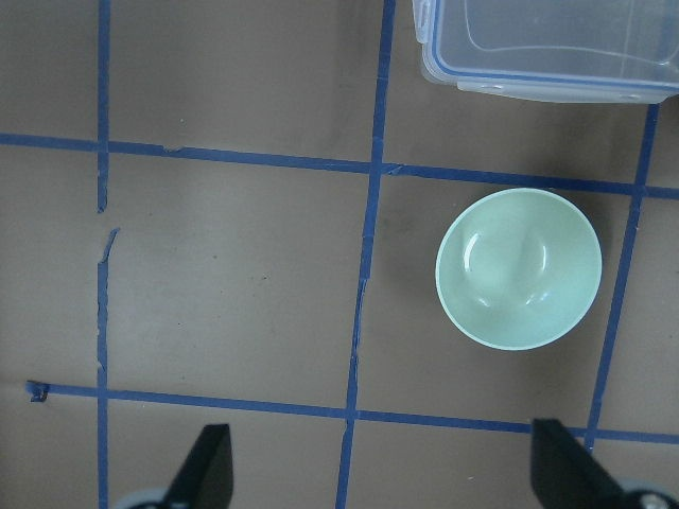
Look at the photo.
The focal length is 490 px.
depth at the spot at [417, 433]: 49.2 cm
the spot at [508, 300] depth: 45.5 cm
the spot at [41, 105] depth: 43.9 cm
